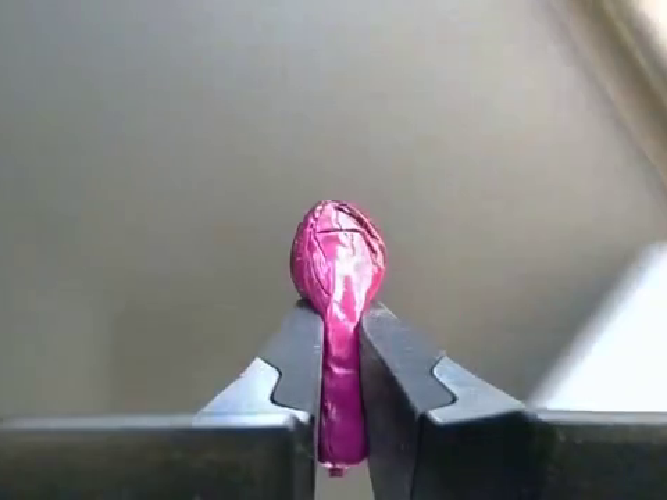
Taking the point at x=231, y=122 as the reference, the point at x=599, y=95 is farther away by 5.2 cm.
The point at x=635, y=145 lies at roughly 26.0 cm from the camera.
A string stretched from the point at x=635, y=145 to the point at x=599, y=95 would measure 3.4 cm.
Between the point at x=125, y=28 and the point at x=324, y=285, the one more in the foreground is the point at x=324, y=285.
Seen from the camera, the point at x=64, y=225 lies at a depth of 18.4 cm.
